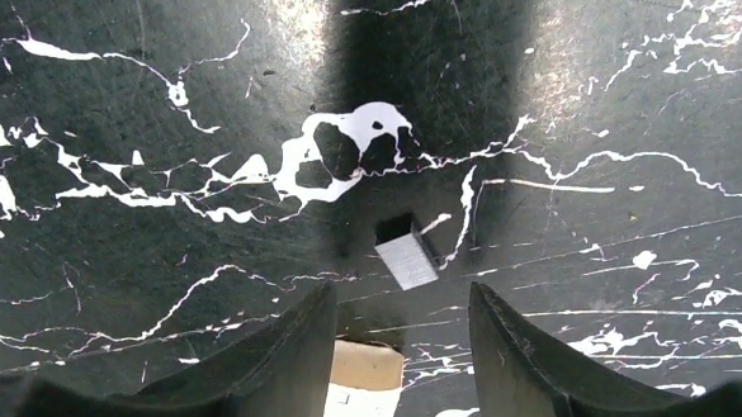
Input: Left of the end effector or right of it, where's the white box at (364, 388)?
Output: Going by the photo, left.
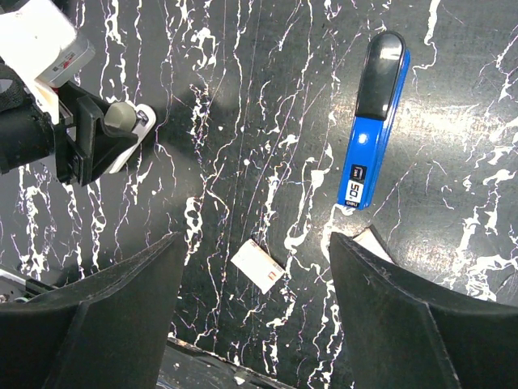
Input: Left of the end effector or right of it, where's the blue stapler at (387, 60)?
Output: Going by the photo, right.
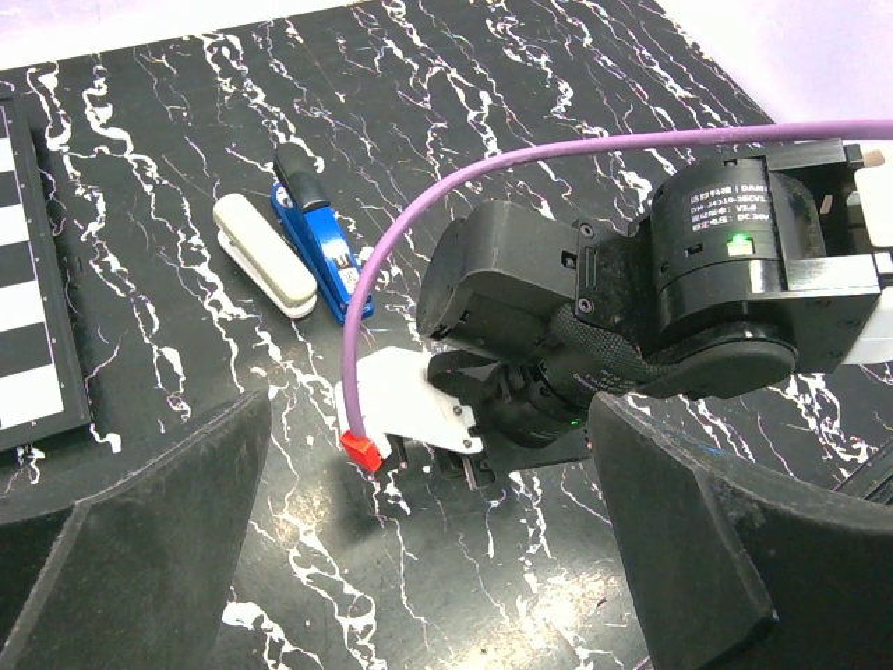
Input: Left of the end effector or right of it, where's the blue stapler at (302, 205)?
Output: Going by the photo, left.
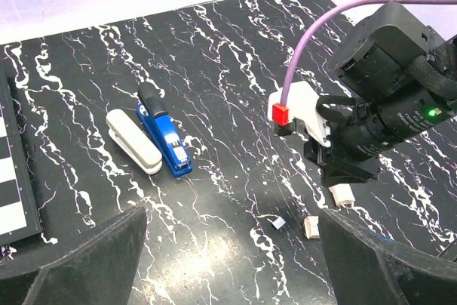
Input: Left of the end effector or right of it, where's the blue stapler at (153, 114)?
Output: Going by the photo, left.
